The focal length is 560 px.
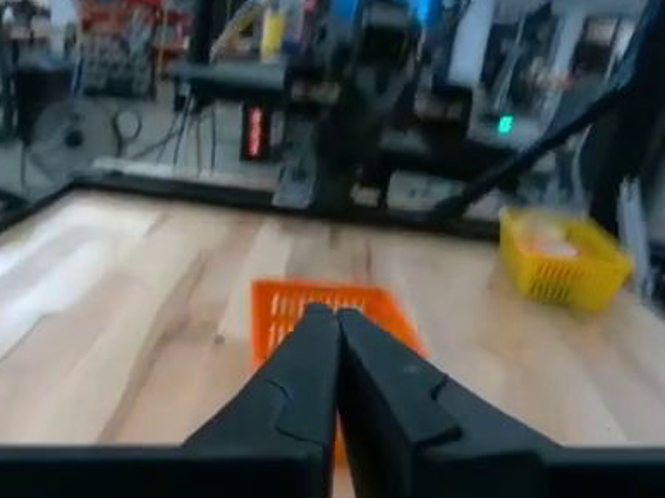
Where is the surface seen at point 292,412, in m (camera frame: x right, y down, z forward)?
(-0.005, 0.019, 0.066)

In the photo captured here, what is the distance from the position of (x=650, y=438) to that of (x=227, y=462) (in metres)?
0.512

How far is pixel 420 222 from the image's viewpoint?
792 millimetres

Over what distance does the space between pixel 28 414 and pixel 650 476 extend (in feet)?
1.382

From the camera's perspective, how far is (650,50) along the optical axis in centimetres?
67.1

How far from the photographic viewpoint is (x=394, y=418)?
2.72 inches

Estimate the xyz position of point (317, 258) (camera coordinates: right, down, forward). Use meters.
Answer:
(-0.021, 0.011, 0.678)

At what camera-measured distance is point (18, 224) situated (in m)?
0.633

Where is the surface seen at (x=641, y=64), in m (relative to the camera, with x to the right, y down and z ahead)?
(0.362, -0.218, 0.678)

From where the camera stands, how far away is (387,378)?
77 mm

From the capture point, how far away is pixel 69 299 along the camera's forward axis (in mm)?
514

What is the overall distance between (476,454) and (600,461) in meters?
0.022

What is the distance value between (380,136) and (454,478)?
0.544m

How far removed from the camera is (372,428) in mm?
79

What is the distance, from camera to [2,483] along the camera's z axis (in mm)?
34

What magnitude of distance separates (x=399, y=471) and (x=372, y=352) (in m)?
0.021

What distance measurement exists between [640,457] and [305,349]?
0.177ft

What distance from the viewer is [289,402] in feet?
0.223
